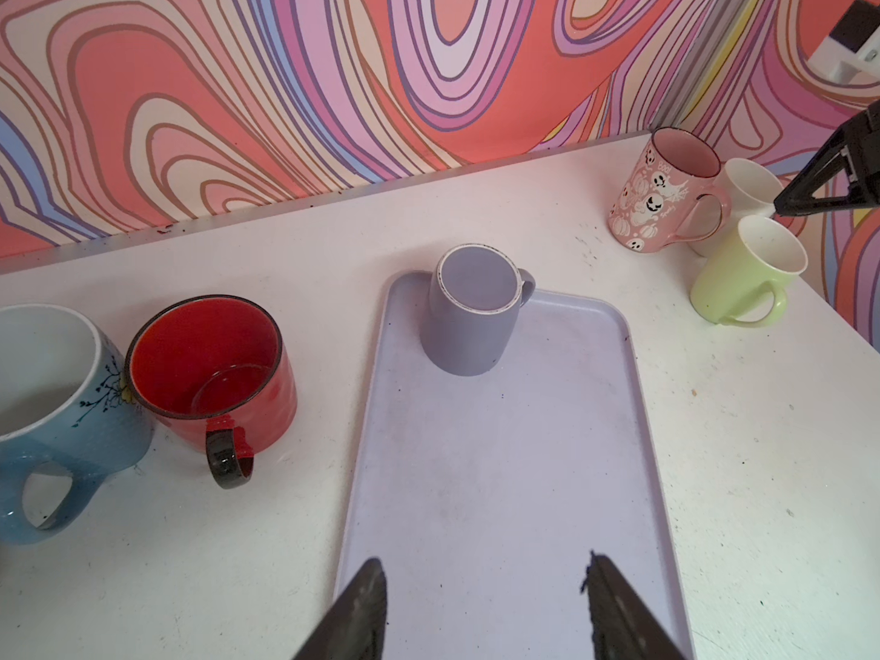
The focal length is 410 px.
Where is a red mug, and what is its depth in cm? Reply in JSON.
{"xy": [210, 366], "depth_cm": 32.4}
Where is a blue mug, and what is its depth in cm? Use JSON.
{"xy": [16, 398], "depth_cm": 25.8}
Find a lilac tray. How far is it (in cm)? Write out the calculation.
Pixel: (501, 473)
Edge pixels: (349, 496), (663, 496)
Size in the image = 663 − 349 = 314 px
Real size ≈ 27.5 cm
Distance from the camera = focal length × real size ÷ size in the image = 410 × 27.5 ÷ 314 = 35.9 cm
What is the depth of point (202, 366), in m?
0.32
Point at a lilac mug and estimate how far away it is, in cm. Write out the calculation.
Pixel: (472, 316)
Edge pixels: (441, 369), (498, 250)
Size in the image = √((498 − 441)² + (369 − 250)²) = 132 px
Real size ≈ 11.5 cm
Distance from the camera = focal length × real size ÷ size in the image = 410 × 11.5 ÷ 132 = 35.7 cm
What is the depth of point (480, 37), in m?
0.47
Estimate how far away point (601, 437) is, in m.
0.39
